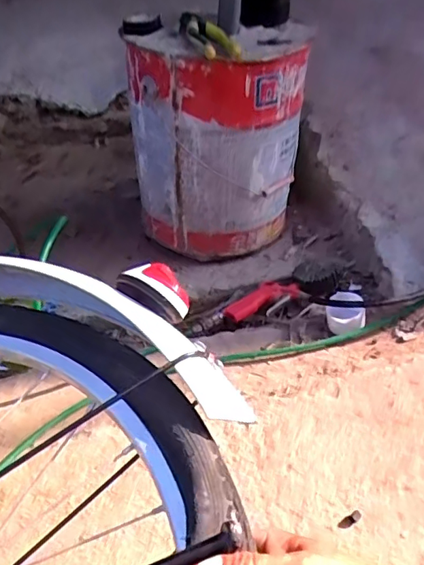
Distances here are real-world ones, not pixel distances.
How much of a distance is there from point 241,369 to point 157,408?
1.378ft

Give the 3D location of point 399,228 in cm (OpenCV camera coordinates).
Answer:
(30.7, -8.7, 87.1)

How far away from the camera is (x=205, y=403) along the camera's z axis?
1.149 feet

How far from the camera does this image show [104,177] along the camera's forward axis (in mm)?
1207

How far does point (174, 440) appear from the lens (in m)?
0.34

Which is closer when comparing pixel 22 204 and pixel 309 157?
pixel 309 157

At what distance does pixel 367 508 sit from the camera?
581 millimetres

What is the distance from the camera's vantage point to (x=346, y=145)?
99.2 centimetres

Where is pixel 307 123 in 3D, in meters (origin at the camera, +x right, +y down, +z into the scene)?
(0.187, -0.310, 1.059)

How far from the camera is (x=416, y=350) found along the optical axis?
770mm

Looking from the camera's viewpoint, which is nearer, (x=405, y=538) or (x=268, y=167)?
(x=405, y=538)

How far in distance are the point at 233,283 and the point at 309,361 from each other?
201 mm

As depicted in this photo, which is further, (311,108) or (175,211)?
(311,108)

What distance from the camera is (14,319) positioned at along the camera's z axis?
17.37 inches

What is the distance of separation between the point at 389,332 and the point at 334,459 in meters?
0.25

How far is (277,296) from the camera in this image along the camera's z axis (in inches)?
33.52

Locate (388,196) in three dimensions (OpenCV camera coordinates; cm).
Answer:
(30.2, -14.7, 91.5)

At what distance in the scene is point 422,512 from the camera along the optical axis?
1.878 feet

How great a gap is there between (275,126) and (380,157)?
285 mm

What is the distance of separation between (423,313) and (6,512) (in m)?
0.64

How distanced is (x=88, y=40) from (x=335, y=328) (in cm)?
88.0

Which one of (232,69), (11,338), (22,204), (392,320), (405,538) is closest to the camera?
(11,338)

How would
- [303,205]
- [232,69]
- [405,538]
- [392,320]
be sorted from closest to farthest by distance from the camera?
[405,538] → [232,69] → [392,320] → [303,205]
